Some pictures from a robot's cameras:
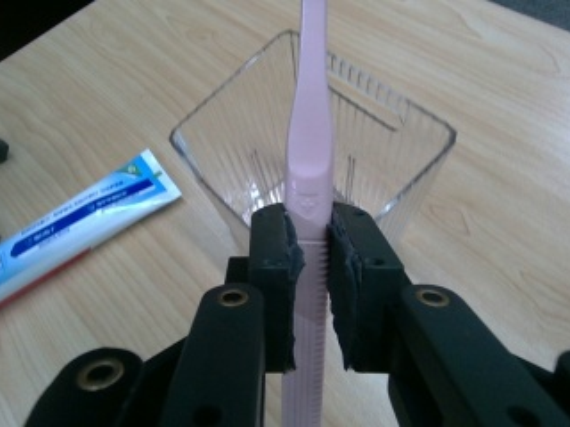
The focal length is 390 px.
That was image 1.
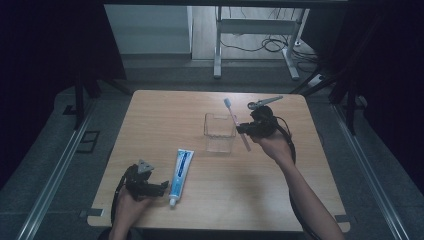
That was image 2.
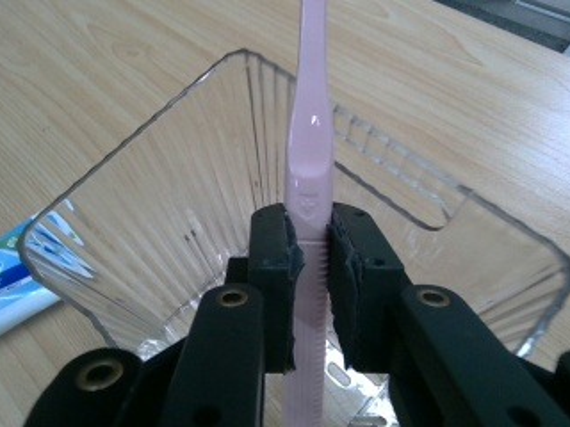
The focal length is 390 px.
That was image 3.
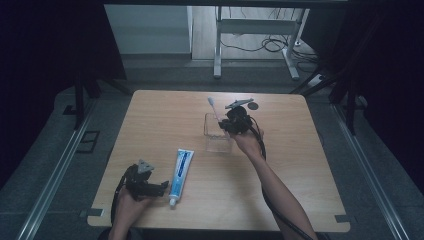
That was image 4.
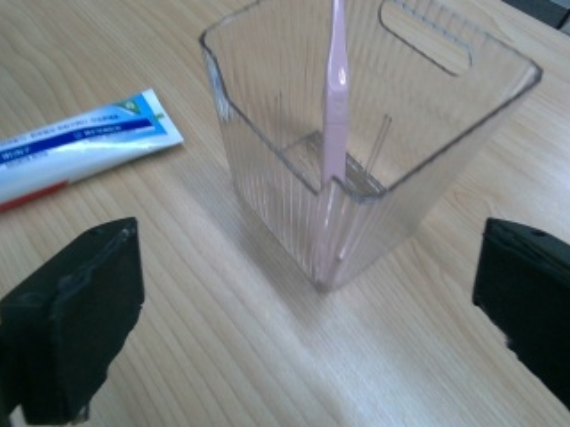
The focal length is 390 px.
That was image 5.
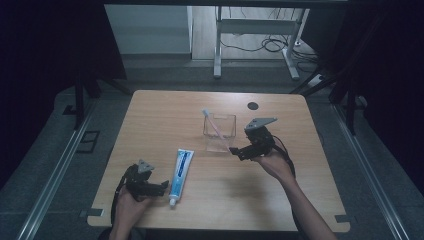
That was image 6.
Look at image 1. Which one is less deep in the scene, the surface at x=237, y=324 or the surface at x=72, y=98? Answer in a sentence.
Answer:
Of the surface at x=72, y=98 and the surface at x=237, y=324, the one nearer the lens is the surface at x=237, y=324.
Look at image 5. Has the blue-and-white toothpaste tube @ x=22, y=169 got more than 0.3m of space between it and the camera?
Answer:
nope
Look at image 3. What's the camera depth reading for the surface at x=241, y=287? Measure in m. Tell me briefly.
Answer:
The depth of the surface at x=241, y=287 is 0.072m.
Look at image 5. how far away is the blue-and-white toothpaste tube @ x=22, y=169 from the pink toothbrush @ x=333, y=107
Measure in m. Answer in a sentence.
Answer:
The distance from the pink toothbrush @ x=333, y=107 to the blue-and-white toothpaste tube @ x=22, y=169 is 0.187m.
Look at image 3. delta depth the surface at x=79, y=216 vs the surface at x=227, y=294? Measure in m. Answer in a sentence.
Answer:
The depth gap between the surface at x=227, y=294 and the farther surface at x=79, y=216 is 0.042m.
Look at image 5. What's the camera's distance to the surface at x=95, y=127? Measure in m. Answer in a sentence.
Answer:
The range from the camera to the surface at x=95, y=127 is 0.250m.
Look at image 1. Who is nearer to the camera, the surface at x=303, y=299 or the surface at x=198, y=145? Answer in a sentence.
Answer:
For the surface at x=303, y=299 versus the surface at x=198, y=145, closer to the camera is the surface at x=303, y=299.
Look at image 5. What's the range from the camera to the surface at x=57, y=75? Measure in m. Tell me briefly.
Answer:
The surface at x=57, y=75 appears at a camera distance of 0.306m.
